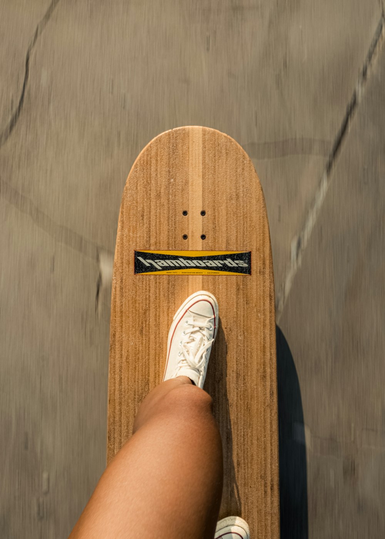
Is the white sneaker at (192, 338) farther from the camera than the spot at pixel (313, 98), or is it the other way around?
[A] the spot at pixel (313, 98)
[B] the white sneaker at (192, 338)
[A]
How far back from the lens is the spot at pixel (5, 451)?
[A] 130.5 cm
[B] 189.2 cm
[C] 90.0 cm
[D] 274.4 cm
[A]
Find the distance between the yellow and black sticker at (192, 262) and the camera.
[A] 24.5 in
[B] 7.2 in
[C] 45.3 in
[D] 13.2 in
[C]
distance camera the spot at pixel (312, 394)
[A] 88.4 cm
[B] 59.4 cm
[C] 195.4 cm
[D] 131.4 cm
[D]
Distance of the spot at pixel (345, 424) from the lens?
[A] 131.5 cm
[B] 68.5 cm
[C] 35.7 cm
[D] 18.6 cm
[A]
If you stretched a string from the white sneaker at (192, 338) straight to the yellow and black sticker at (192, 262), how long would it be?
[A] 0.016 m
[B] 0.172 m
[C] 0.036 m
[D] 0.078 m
[B]
